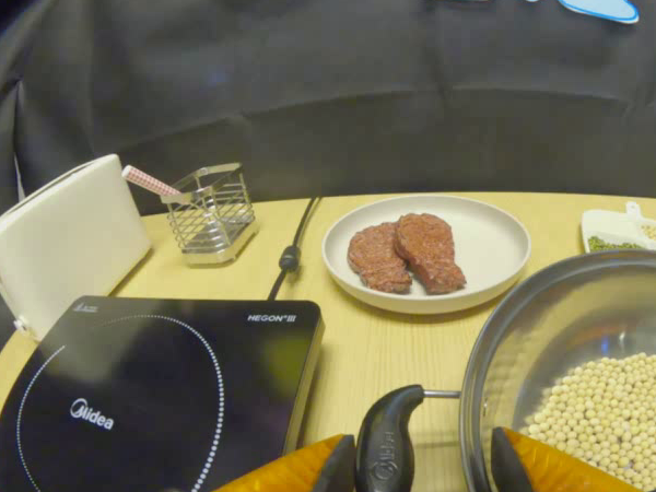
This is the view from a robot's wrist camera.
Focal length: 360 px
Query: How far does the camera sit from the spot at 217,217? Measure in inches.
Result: 16.4 inches
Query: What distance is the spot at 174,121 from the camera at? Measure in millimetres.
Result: 571 millimetres
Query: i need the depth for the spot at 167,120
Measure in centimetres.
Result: 57.1 centimetres
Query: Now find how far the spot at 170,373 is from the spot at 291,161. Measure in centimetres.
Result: 46.6 centimetres
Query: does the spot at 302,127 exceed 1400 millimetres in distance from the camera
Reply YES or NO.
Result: NO
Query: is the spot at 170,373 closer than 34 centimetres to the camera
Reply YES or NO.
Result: YES
